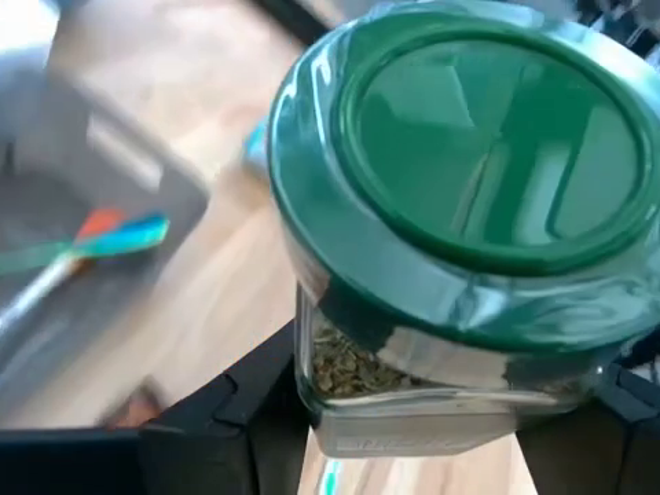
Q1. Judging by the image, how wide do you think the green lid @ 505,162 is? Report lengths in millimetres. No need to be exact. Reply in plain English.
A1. A gripper closing on the green lid @ 505,162 needs an opening of about 44 mm.

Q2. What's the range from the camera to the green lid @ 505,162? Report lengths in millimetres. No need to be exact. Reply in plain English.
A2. Looking through the camera, the green lid @ 505,162 is about 59 mm away.

